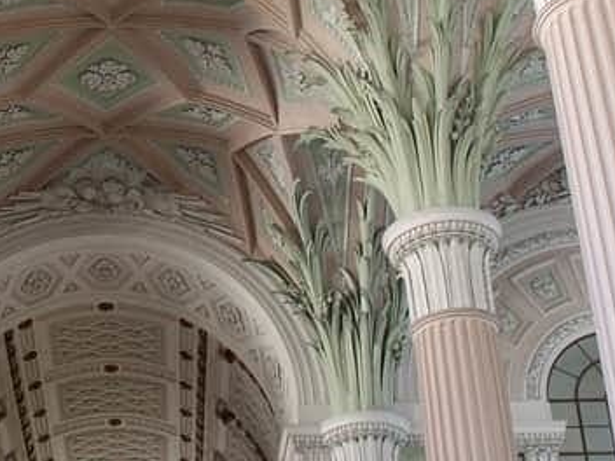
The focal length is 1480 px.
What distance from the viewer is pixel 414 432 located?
21408 mm

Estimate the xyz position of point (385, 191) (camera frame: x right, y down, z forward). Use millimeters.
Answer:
(787, -409, 15458)

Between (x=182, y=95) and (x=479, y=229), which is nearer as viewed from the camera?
(x=479, y=229)

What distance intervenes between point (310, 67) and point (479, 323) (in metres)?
4.19

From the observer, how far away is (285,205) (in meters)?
21.3

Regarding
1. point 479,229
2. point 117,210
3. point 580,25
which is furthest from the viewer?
point 117,210

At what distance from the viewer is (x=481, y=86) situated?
15423mm

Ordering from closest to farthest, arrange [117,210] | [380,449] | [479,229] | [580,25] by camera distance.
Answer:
[580,25] < [479,229] < [380,449] < [117,210]

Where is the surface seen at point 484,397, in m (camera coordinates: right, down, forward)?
(1.57, 1.49, 13.75)

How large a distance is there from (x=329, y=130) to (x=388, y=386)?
491 centimetres

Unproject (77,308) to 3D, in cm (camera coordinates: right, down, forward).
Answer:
(-386, 132, 2483)

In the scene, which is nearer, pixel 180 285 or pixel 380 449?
pixel 380 449

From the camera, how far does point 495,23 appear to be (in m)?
15.7

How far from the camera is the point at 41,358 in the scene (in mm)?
27761

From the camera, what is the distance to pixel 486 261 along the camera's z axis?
1482 centimetres

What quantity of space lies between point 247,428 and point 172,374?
1.79 m

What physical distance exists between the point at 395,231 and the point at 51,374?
1523 centimetres

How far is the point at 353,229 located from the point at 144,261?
4.28 m

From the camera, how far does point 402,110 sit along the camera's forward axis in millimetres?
15432

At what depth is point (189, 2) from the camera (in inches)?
771

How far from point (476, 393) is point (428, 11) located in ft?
14.1

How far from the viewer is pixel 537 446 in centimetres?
2151

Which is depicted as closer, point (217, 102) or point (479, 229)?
point (479, 229)
